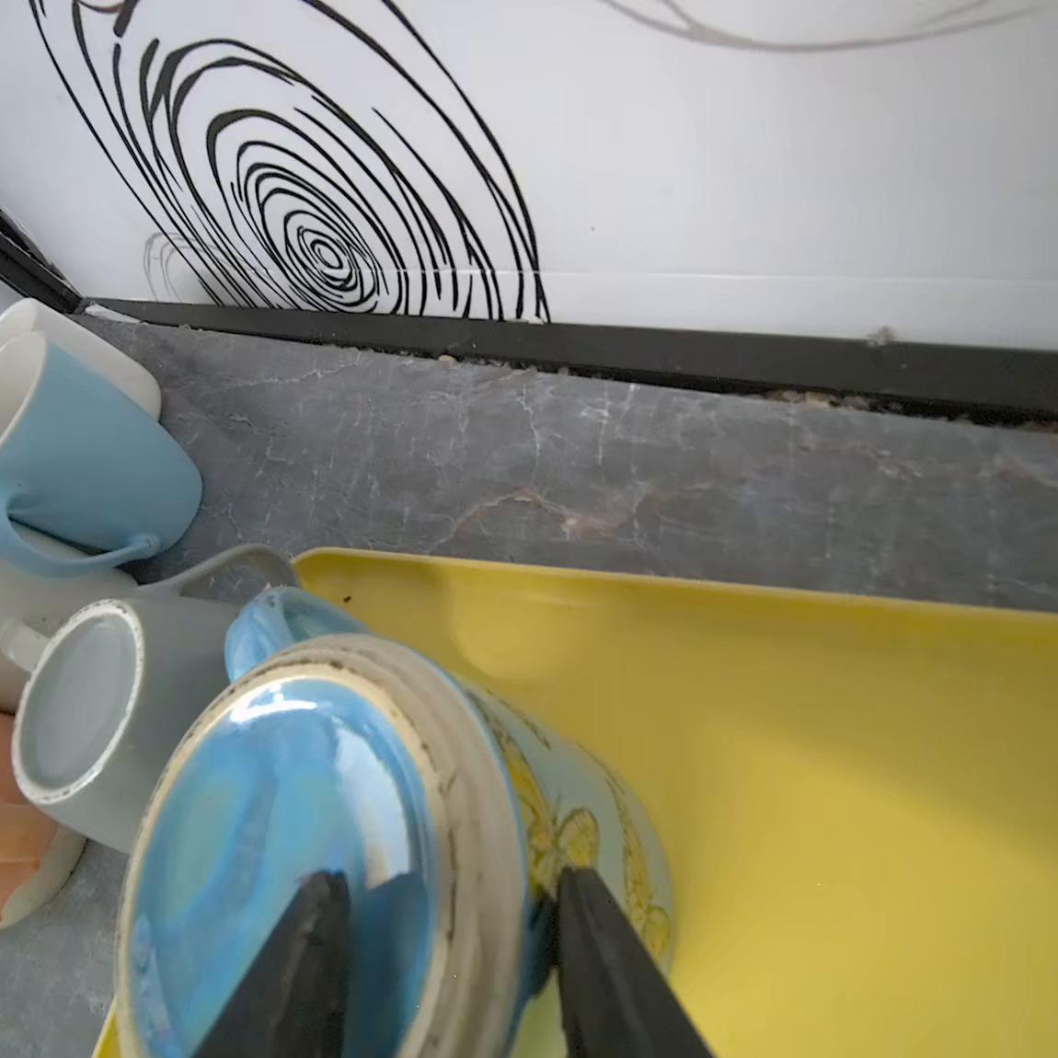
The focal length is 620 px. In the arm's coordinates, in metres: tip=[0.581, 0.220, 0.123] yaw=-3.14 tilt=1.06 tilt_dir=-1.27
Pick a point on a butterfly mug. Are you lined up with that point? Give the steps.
Butterfly mug: pixel (275, 822)
Spot straight below the gripper: (444, 901)
Gap right in the image: about -0.024 m
Gap up in the image: about 0.011 m
Image right, in the arm's axes = (cos(yaw), sin(yaw)) = (cos(-3.14), sin(-3.14)) = (-1.000, -0.002)
Image up, in the arm's axes = (-sin(yaw), cos(yaw)) = (0.002, -1.000)
Move = gap right * image right + gap up * image up = -0.024 * (-1.000, -0.002) + 0.011 * (0.002, -1.000) = (0.024, -0.011) m
Target = tip + move = (0.581, 0.220) + (0.024, -0.011) = (0.605, 0.209) m
Distance to move = sqrt(0.024^2 + (-0.011)^2) = 0.026 m
Lined up (within 0.02 m)? 0.026 >= 0.02, so no
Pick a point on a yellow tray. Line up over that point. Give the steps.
Yellow tray: pixel (1020, 765)
Spot straight below the gripper: (444, 901)
Gap right in the image: about 0.101 m
Gap up in the image: about 0.027 m
Image right, in the arm's axes = (cos(yaw), sin(yaw)) = (cos(-3.14), sin(-3.14)) = (-1.000, -0.002)
Image up, in the arm's axes = (-sin(yaw), cos(yaw)) = (0.002, -1.000)
Move = gap right * image right + gap up * image up = 0.101 * (-1.000, -0.002) + 0.027 * (0.002, -1.000) = (-0.101, -0.027) m
Target = tip + move = (0.581, 0.220) + (-0.101, -0.027) = (0.480, 0.193) m
Distance to move = sqrt((-0.101)^2 + (-0.027)^2) = 0.105 m
Already lined up (within 0.02 m)? 0.105 >= 0.02, so no
